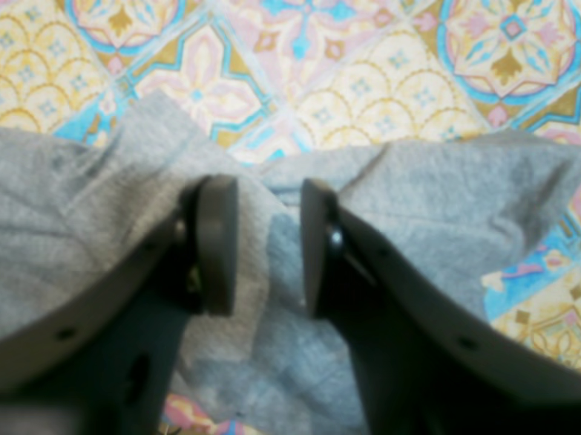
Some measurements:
Query: Range to the T-shirt located at (26, 242)?
Result: 0.195 m.
Query: How far does point (514, 258) lie from the point of view of this shot?
Result: 0.194 m.
Query: Calculate the distance from point (108, 97) to the T-shirt located at (26, 242).
Result: 0.107 m.
Query: Estimate depth: point (149, 205).
Result: 0.188 m.
Query: how far away is point (295, 304) from the camera in this shot
Result: 0.185 m.
Query: How far away does point (288, 350) sit from the point where this was shot?
Result: 0.187 m.
Query: Of point (108, 97) and point (551, 150), which one is farther from the camera?
Result: Point (108, 97).
